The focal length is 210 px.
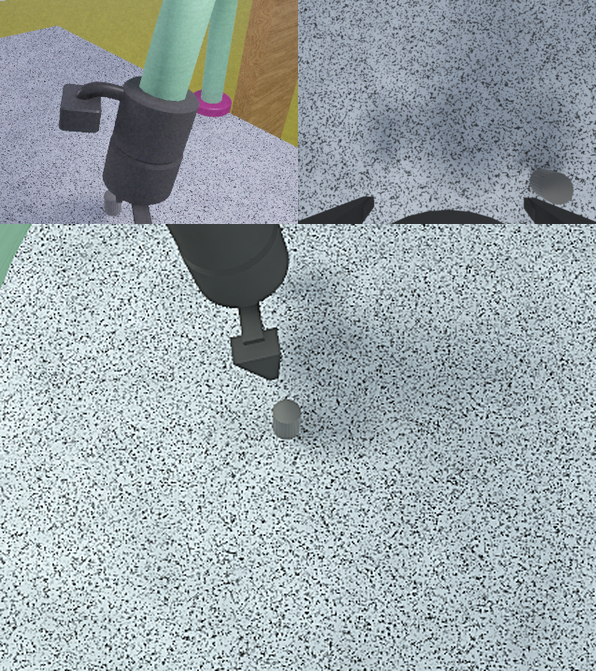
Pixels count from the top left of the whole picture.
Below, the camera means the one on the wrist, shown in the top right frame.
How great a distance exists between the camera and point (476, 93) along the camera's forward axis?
0.703 ft

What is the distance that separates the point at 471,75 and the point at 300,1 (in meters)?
0.220

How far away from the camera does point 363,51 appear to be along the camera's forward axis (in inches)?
9.09

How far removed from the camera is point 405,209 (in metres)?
0.200

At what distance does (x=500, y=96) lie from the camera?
21.2 cm

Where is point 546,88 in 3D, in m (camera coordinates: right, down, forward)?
(0.099, -0.023, 0.210)

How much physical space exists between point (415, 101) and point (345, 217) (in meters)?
0.126

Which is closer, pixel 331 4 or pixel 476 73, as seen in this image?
pixel 476 73

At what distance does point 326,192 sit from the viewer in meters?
0.208

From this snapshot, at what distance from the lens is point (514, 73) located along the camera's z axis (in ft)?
0.705

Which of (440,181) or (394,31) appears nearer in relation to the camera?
(440,181)

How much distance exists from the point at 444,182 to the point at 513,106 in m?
0.101

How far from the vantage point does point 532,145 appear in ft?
0.663

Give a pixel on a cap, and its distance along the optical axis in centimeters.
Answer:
(551, 186), 16.6 centimeters

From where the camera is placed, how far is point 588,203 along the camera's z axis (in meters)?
0.190

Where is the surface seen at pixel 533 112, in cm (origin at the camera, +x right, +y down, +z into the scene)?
(8.5, 0.1, 20.7)

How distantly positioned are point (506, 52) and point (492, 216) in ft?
0.526

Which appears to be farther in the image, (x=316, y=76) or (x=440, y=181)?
(x=316, y=76)
